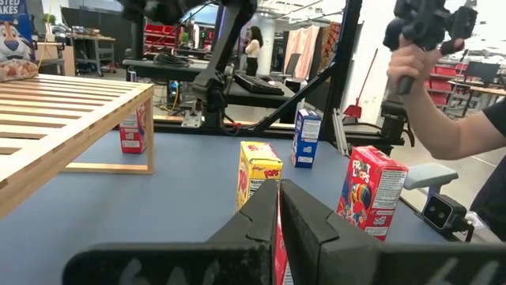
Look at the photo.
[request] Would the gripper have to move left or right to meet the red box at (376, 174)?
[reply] right
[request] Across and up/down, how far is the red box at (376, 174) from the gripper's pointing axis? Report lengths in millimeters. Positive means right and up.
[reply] [152, -98]
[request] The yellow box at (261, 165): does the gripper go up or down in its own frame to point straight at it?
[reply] down
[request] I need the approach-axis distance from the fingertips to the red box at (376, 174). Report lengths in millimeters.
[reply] 212
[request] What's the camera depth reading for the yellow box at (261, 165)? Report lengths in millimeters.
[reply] 303
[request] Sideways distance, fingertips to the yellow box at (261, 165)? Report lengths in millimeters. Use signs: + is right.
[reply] -3
